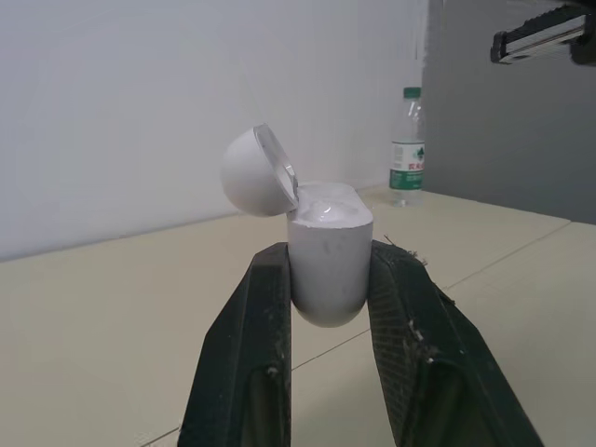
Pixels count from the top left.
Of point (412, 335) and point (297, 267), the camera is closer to point (412, 335).
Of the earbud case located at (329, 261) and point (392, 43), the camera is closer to the earbud case located at (329, 261).
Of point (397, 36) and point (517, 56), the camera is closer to point (517, 56).
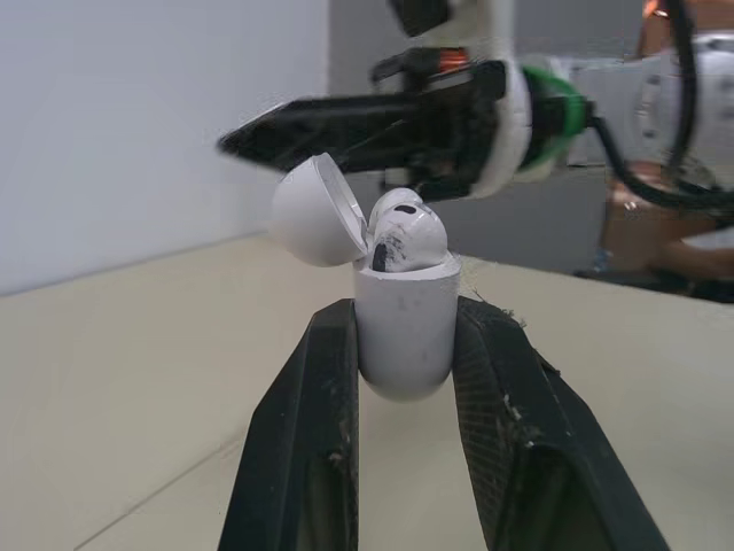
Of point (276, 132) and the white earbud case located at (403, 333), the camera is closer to the white earbud case located at (403, 333).
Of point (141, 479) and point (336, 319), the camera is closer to point (336, 319).
